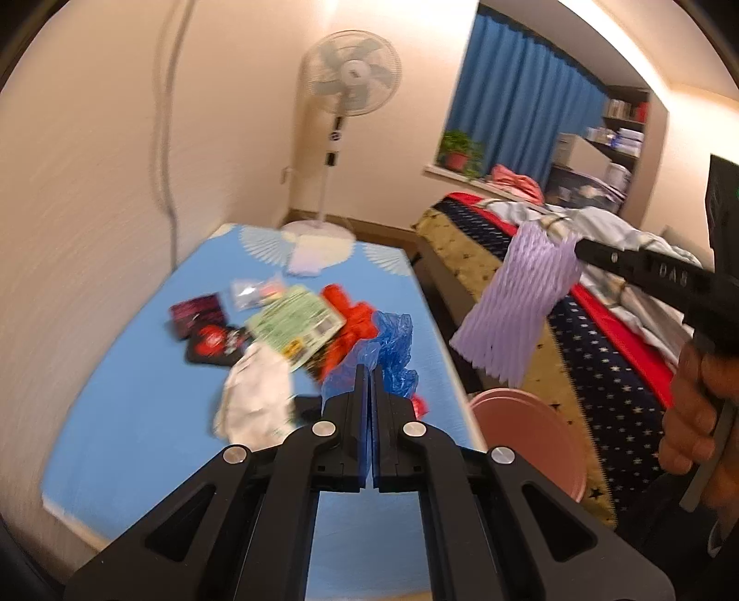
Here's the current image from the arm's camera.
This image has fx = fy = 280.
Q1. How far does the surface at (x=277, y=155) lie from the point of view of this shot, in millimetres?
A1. around 1009 millimetres

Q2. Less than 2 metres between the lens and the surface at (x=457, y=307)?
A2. yes

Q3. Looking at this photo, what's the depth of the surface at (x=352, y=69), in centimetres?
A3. around 89.4 centimetres

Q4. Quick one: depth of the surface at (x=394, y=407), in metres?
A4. around 0.095 metres

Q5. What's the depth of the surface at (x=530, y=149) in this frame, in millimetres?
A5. around 1955 millimetres

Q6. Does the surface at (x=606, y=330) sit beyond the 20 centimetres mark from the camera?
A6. yes

